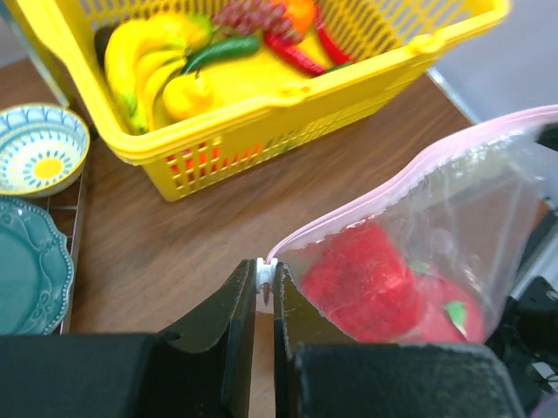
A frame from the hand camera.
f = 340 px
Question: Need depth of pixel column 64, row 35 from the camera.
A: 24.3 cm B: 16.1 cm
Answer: A: 24.3 cm

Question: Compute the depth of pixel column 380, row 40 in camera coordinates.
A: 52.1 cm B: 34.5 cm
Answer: A: 52.1 cm

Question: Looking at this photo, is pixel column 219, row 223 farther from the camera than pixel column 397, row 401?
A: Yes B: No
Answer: A: Yes

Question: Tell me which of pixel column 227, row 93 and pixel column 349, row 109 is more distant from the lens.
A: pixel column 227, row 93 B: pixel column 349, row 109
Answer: A: pixel column 227, row 93

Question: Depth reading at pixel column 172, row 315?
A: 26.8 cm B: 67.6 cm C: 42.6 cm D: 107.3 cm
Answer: C: 42.6 cm

